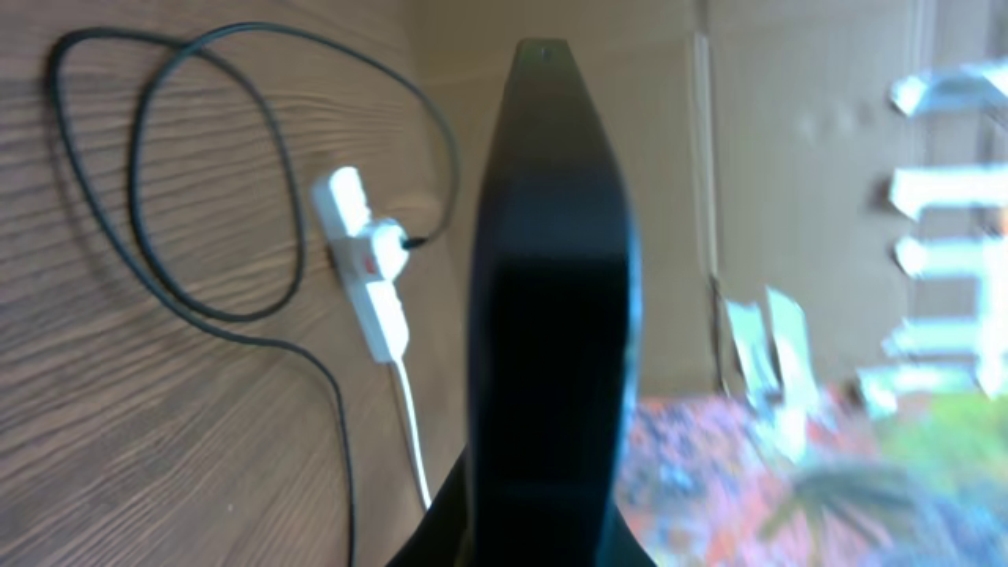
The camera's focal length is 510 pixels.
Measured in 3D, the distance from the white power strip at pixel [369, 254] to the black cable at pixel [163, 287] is 0.20m.
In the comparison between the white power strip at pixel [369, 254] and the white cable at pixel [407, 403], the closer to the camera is the white power strip.
